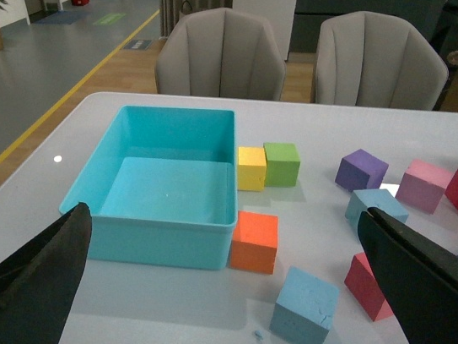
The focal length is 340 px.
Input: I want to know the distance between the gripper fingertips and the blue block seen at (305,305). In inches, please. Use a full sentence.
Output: Measured from the fingertips, the blue block seen at (305,305) is 13.0 inches away.
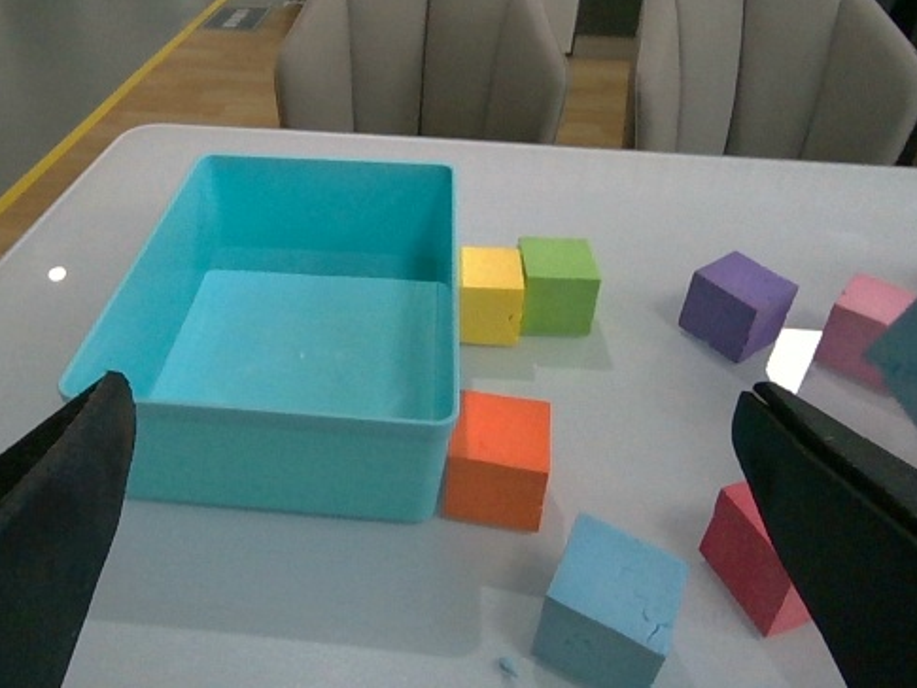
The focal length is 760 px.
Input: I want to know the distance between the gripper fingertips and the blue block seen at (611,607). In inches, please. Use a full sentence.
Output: Measured from the fingertips, the blue block seen at (611,607) is 12.9 inches away.
